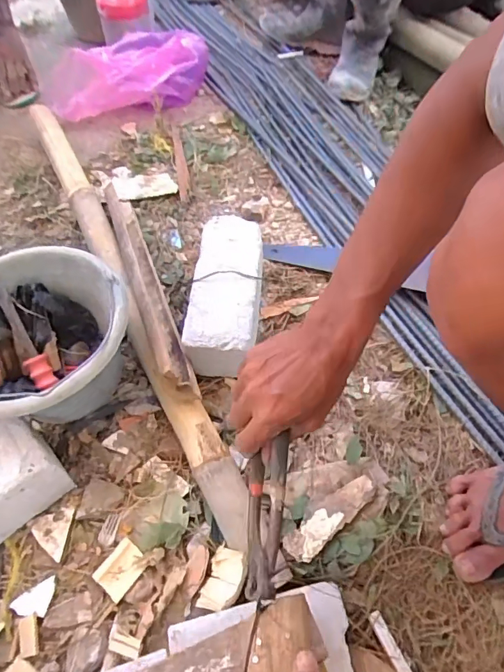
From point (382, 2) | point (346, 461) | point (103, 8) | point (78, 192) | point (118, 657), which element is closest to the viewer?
point (118, 657)

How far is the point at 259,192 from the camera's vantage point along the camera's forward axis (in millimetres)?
967

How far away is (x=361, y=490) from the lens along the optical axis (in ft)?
1.958

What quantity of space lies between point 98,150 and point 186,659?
40.54 inches

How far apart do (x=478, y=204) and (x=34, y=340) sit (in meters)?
0.618

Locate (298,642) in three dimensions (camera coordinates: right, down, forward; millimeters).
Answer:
(40, 264, 387)

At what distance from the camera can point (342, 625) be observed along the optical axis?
0.485 m

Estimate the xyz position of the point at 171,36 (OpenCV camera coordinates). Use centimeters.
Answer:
(-20.6, -76.1, 114.1)

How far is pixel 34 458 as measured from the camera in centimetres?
55.8

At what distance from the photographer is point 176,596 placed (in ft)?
1.745

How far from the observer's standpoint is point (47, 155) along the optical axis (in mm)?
969

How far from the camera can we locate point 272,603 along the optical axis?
0.400 metres

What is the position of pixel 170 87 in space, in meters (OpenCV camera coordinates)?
(-0.197, -0.602, 1.088)

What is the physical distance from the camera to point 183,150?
1017 millimetres

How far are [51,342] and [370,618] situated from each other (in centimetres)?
56.4

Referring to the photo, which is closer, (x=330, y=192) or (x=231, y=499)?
(x=231, y=499)

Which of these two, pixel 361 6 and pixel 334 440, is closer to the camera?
pixel 334 440

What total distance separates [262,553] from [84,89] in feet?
3.662

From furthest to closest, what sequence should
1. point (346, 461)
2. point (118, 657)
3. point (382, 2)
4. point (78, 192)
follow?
point (382, 2), point (78, 192), point (346, 461), point (118, 657)

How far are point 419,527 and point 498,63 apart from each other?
19.89 inches

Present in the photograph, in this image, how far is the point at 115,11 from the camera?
1.216 metres

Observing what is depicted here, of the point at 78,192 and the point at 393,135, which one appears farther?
the point at 393,135

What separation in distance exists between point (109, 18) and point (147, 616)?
4.667 ft
